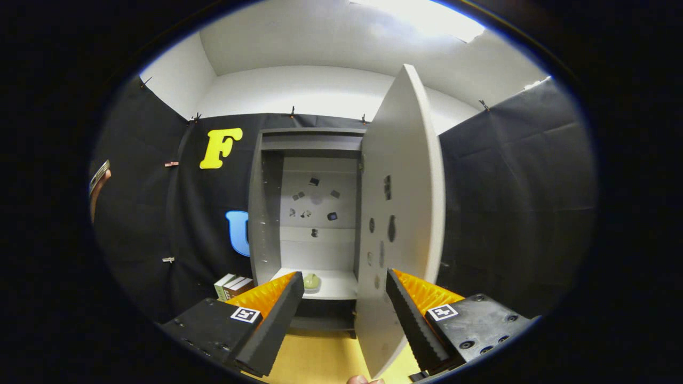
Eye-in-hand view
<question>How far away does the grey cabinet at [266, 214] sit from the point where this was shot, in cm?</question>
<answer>around 60.7 cm</answer>
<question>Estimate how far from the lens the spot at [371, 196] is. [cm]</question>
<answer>around 42.9 cm</answer>
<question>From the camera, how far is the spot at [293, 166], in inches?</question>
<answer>around 31.4 in</answer>
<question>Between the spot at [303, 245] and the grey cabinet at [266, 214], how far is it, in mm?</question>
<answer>around 261 mm</answer>
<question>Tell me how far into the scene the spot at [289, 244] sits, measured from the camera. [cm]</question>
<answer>around 75.7 cm</answer>
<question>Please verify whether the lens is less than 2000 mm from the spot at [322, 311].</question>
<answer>yes</answer>
